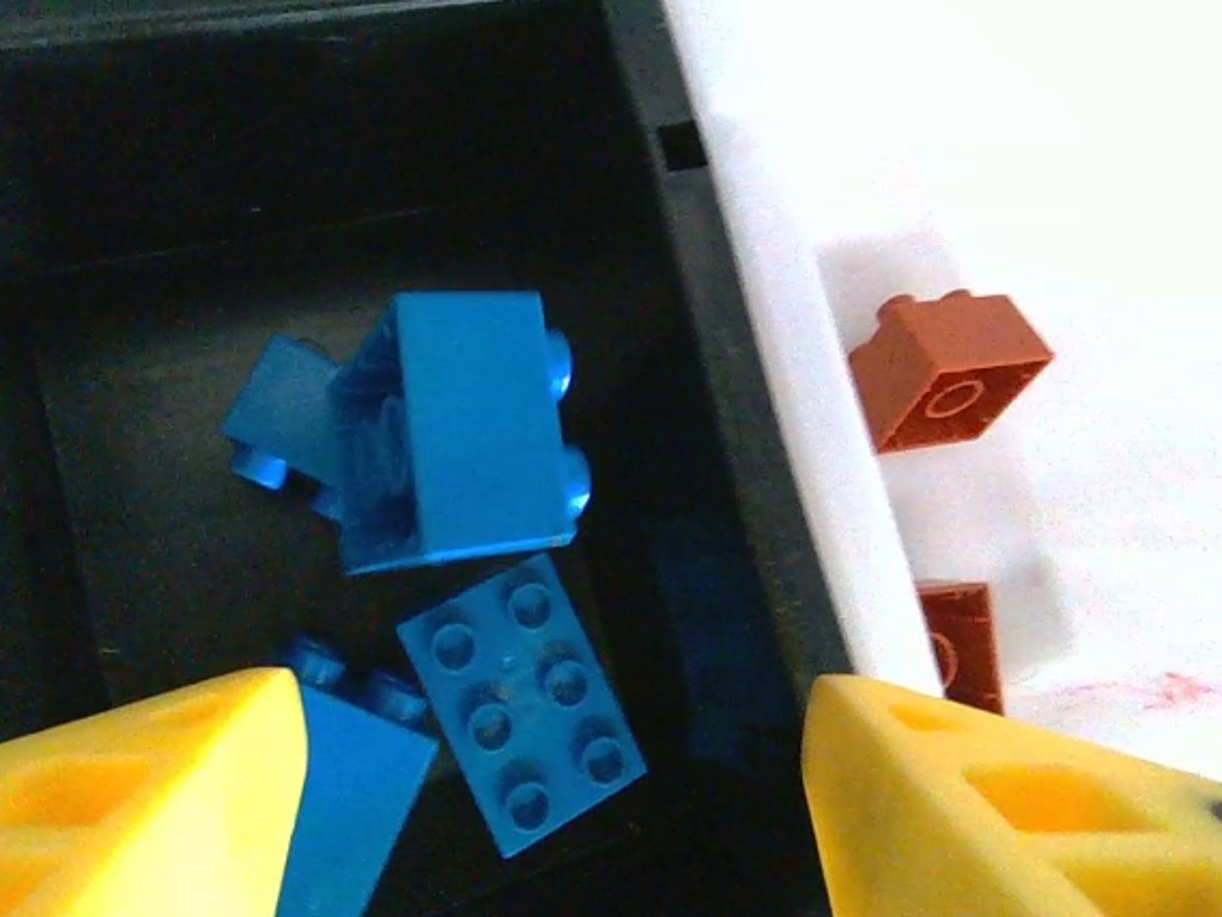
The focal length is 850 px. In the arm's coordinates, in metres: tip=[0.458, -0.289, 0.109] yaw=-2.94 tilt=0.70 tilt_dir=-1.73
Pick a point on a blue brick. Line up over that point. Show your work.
Blue brick: pixel (526, 707)
Spot straight below the gripper: (450, 660)
Error right in the picture ≈ 0.014 m
Error up in the picture ≈ -0.009 m
Picture right, in the arm's axes = (cos(yaw), sin(yaw)) = (cos(-2.94), sin(-2.94)) = (-0.980, -0.200)
Picture up, in the arm's axes = (-sin(yaw), cos(yaw)) = (0.200, -0.980)
Move = error right · picture right + error up · picture up = 0.014 · (-0.980, -0.200) + (-0.009) · (0.200, -0.980) = (-0.016, 0.006) m
Goal = tip + move = (0.458, -0.289) + (-0.016, 0.006) = (0.442, -0.283) m
Length of the move = √((-0.016)² + 0.006²) = 0.017 m
Already lined up (within 0.02 m)? 0.017 < 0.02, so yes
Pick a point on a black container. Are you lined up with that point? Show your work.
Black container: pixel (147, 168)
Spot straight below the gripper: (450, 660)
Error right in the picture ≈ -0.056 m
Error up in the picture ≈ 0.078 m
Picture right, in the arm's axes = (cos(yaw), sin(yaw)) = (cos(-2.94), sin(-2.94)) = (-0.980, -0.200)
Picture up, in the arm's axes = (-sin(yaw), cos(yaw)) = (0.200, -0.980)
Move = error right · picture right + error up · picture up = -0.056 · (-0.980, -0.200) + 0.078 · (0.200, -0.980) = (0.070, -0.065) m
Goal = tip + move = (0.458, -0.289) + (0.070, -0.065) = (0.528, -0.354) m
Length of the move = √(0.070² + (-0.065)²) = 0.096 m
Lined up (within 0.02 m)? 0.096 ≥ 0.02, so no
